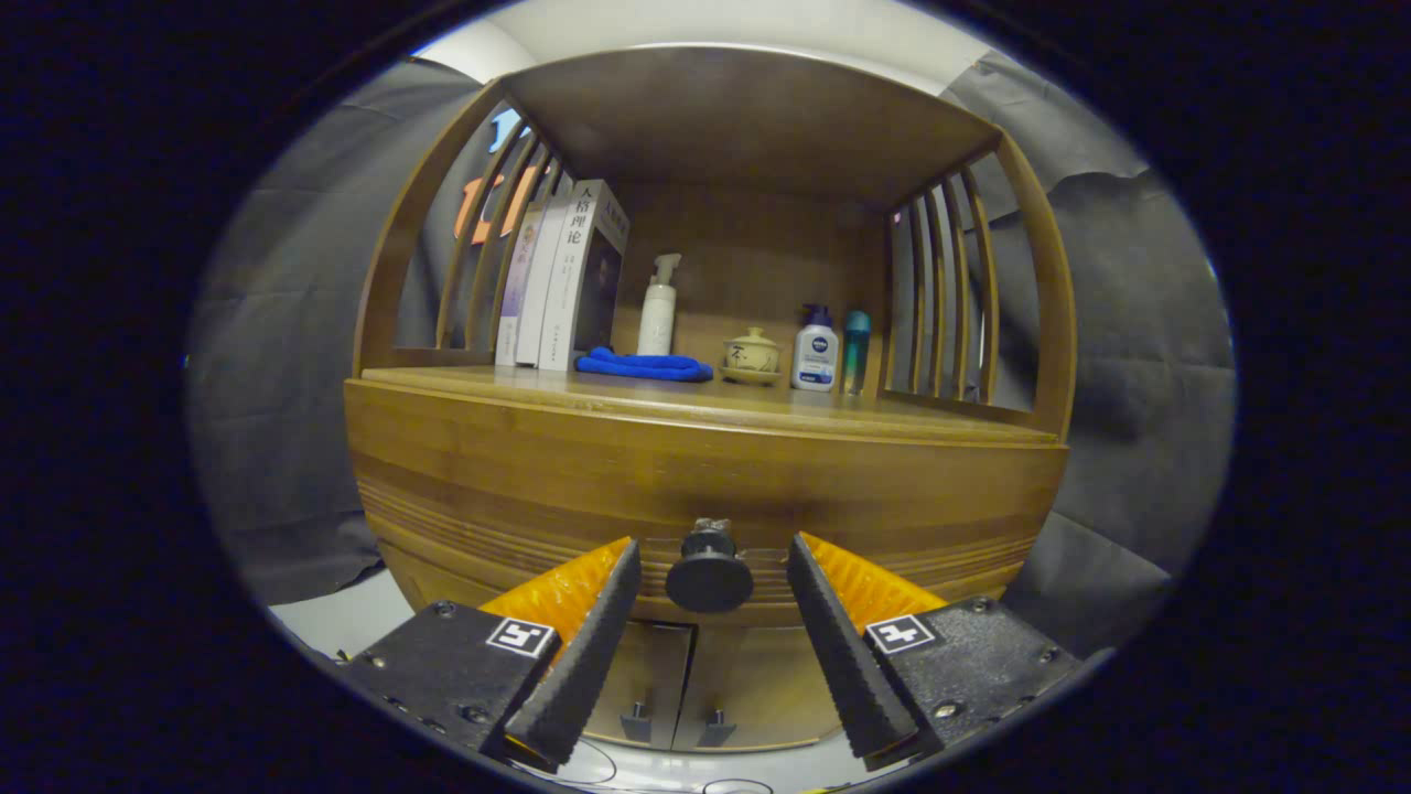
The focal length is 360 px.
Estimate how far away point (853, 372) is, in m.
0.507
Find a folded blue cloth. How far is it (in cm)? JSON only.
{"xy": [646, 364], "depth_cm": 36.4}
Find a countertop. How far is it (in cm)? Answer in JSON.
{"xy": [773, 414], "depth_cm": 17.4}
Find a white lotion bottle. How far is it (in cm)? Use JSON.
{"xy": [817, 352], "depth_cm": 47.9}
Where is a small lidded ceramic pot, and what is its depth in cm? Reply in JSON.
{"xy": [752, 355], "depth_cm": 43.5}
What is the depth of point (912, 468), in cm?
16.5
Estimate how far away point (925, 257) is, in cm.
38.5
